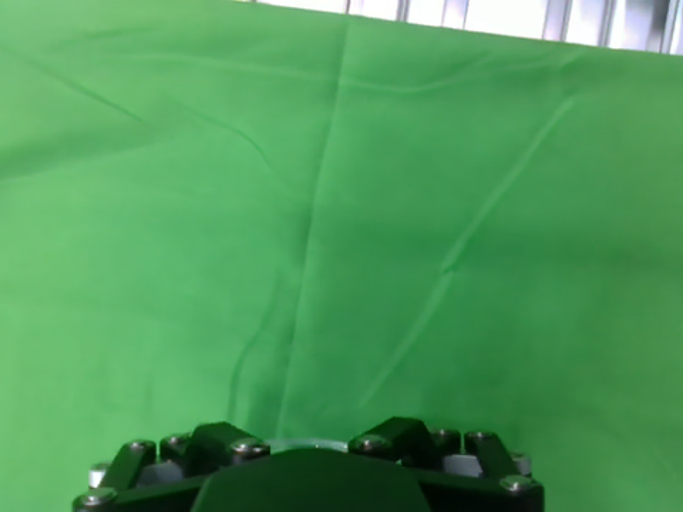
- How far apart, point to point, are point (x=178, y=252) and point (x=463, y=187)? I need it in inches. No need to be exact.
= 5
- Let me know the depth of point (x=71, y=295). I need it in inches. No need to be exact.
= 11
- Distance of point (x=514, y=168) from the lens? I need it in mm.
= 257
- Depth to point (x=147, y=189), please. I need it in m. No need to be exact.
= 0.27
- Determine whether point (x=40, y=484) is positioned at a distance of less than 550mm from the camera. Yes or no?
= yes
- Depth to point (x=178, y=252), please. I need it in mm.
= 267
